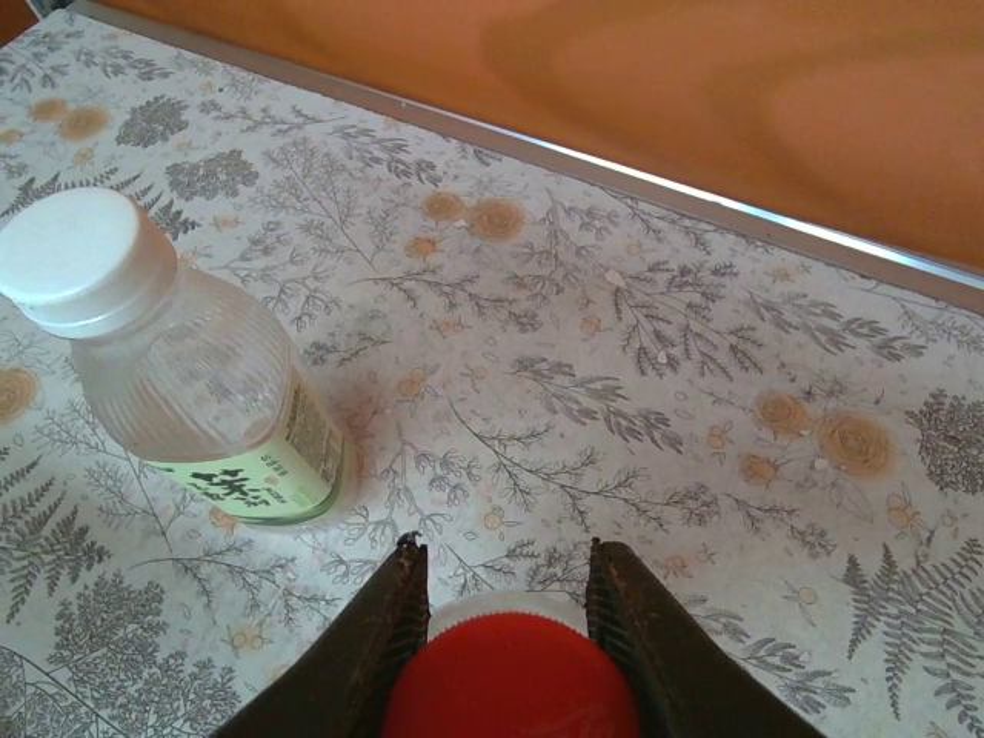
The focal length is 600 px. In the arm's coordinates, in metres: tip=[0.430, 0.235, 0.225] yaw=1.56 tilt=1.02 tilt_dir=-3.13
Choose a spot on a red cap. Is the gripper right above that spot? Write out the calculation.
Red cap: at (511, 689)
Going straight down, the gripper lands at: (523, 681)
Error right in the image ≈ 0.001 m
Error up in the image ≈ -0.018 m
Image right, in the arm's axes = (cos(yaw), sin(yaw)) = (cos(1.56), sin(1.56)) = (0.011, 1.000)
Image up, in the arm's axes = (-sin(yaw), cos(yaw)) = (-1.000, 0.011)
Move = error right × image right + error up × image up = 0.001 × (0.011, 1.000) + (-0.018) × (-1.000, 0.011) = (0.018, 0.001) m
Target = tip + move = (0.430, 0.235) + (0.018, 0.001) = (0.448, 0.236) m
Length of the move = √(0.018² + 0.001²) = 0.018 m
Lined up (within 0.02 m)? 0.018 < 0.02, so yes
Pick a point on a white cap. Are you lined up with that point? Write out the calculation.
White cap: at (80, 259)
Going straight down, the gripper lands at: (523, 681)
Error right in the image ≈ -0.107 m
Error up in the image ≈ 0.082 m
Image right, in the arm's axes = (cos(yaw), sin(yaw)) = (cos(1.56), sin(1.56)) = (0.011, 1.000)
Image up, in the arm's axes = (-sin(yaw), cos(yaw)) = (-1.000, 0.011)
Move = error right × image right + error up × image up = -0.107 × (0.011, 1.000) + 0.082 × (-1.000, 0.011) = (-0.083, -0.106) m
Target = tip + move = (0.430, 0.235) + (-0.083, -0.106) = (0.347, 0.129) m
Length of the move = √((-0.083)² + (-0.106)²) = 0.135 m
Lined up (within 0.02 m)? 0.135 ≥ 0.02, so no
